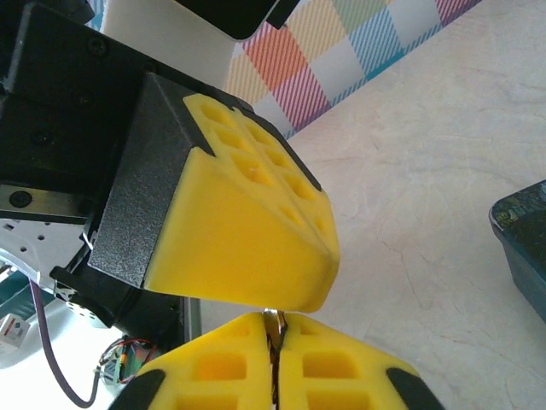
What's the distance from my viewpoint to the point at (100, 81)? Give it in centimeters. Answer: 9.8 cm
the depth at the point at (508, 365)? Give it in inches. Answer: 8.4 in
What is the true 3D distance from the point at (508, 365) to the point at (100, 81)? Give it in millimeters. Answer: 271 mm
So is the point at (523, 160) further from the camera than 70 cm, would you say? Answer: No
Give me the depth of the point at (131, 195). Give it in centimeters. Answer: 8.3 cm
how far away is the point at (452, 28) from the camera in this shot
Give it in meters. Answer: 0.570 m
